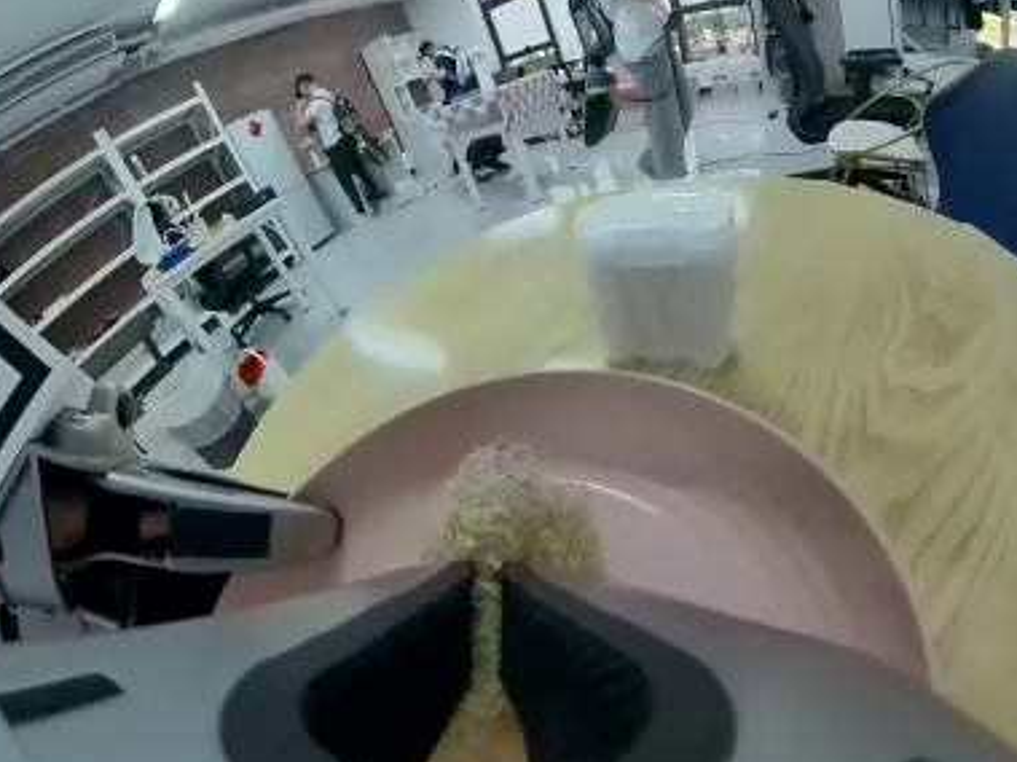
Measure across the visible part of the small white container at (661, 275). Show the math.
Physical span ~ 6.3 cm
Opposite edges: (591, 276), (733, 276)
Span in the image = 733 - 591 = 142 px
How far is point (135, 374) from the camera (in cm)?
283.8
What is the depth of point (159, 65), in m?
2.803
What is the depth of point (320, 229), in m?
4.214
